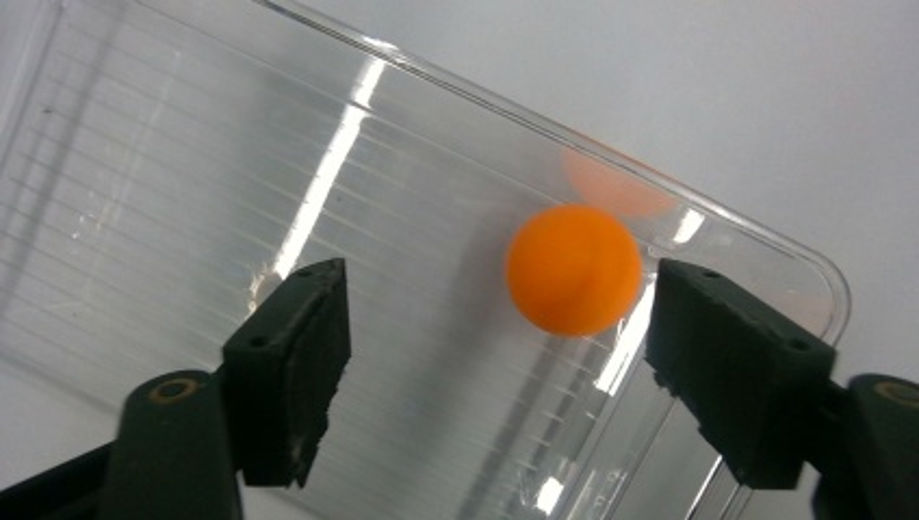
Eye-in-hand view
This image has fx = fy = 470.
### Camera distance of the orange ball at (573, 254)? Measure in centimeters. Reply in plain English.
Along the camera's viewing axis, the orange ball at (573, 254) is 13.3 cm out.

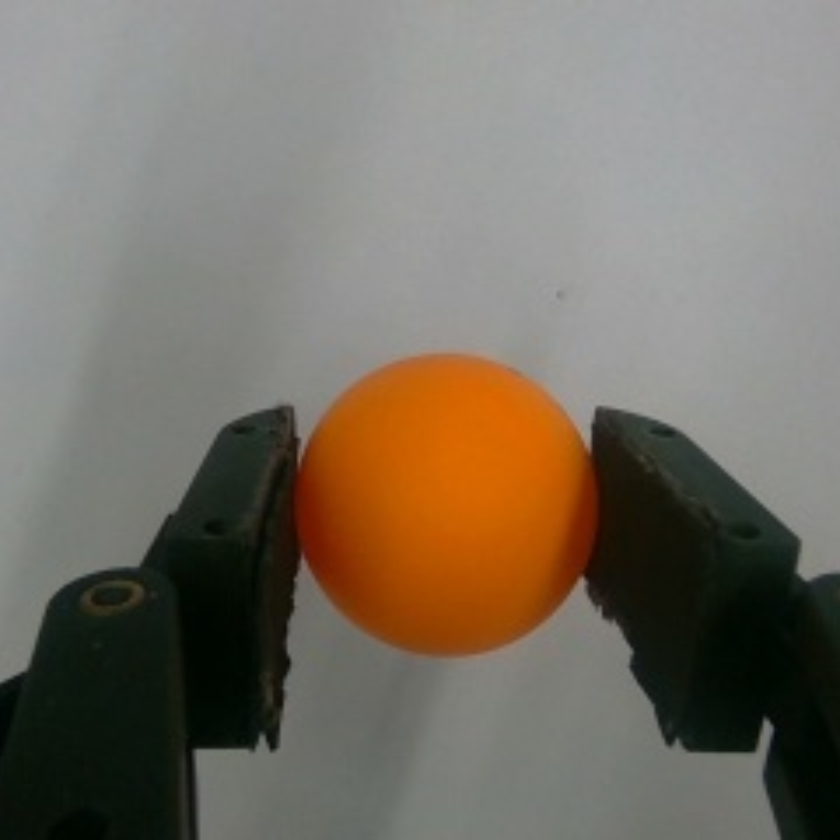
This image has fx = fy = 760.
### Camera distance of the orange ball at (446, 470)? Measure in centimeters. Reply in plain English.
Along the camera's viewing axis, the orange ball at (446, 470) is 7.9 cm out.

